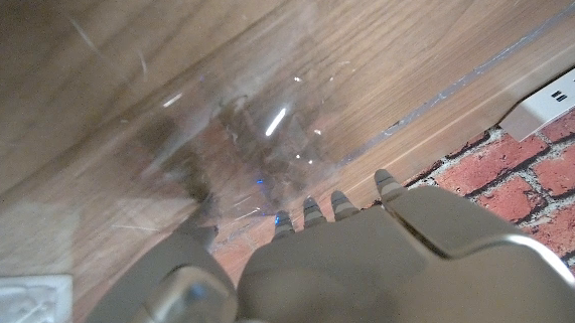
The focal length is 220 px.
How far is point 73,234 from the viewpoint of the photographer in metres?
0.11

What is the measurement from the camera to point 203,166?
119 millimetres

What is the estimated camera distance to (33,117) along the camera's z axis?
6.7cm

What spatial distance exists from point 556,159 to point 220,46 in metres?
0.57

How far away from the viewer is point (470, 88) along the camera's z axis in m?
0.22

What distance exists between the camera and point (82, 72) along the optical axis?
6.5 centimetres

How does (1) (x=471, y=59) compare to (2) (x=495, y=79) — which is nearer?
(1) (x=471, y=59)

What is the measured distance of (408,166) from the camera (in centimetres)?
35.1

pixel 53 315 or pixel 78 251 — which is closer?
pixel 78 251

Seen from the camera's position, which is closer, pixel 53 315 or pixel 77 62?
pixel 77 62

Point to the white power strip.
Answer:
[567,92]

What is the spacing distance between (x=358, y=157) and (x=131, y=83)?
0.19 metres

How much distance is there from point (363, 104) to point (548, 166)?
0.46 metres

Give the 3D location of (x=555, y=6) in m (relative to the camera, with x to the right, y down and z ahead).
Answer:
(0.203, -0.108, 0.173)

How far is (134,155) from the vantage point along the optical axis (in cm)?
9.3

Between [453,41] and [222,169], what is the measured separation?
0.525 feet

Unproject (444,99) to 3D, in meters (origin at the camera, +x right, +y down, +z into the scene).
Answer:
(0.146, -0.053, 0.209)

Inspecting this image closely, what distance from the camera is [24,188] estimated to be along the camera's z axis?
0.270 feet
